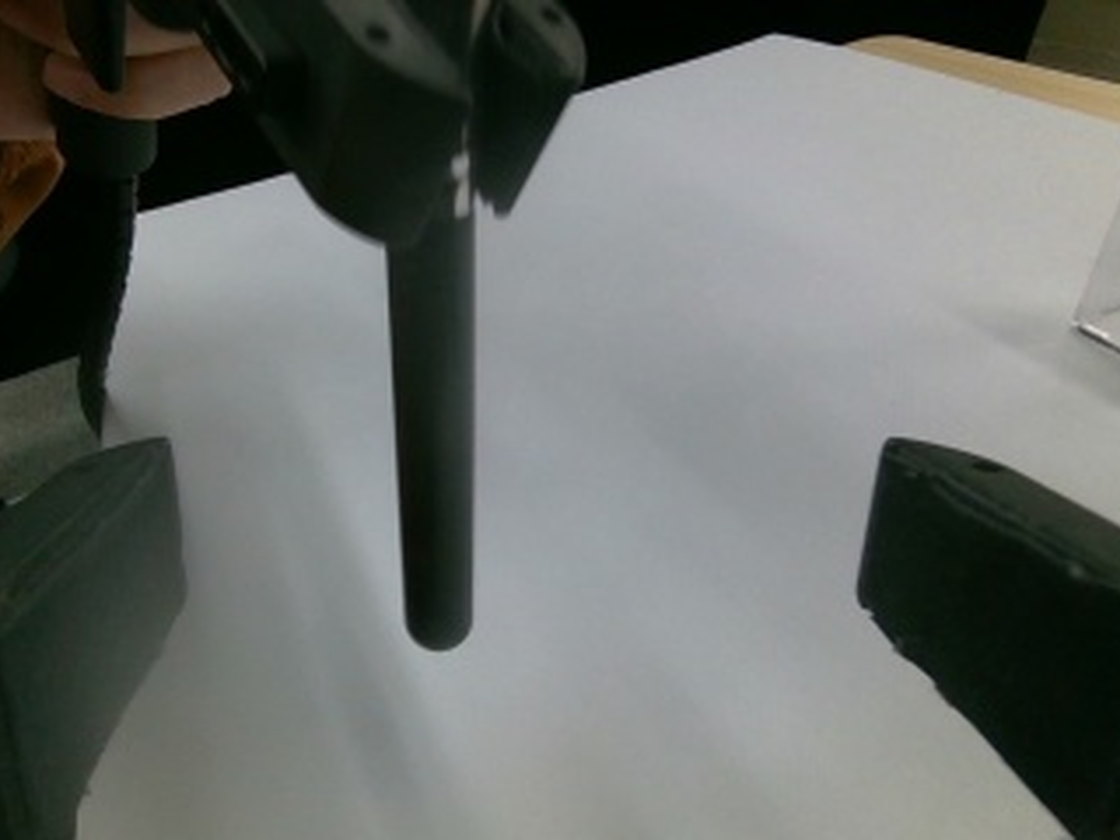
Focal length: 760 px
Do you know how wide the black handle is?
11 mm
How far is the black handle from me, looking through this camera?
Roughly 107 mm.
How far apart, point to point, are the table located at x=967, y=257 and the black handle located at x=435, y=435?
They're about 300 mm apart.
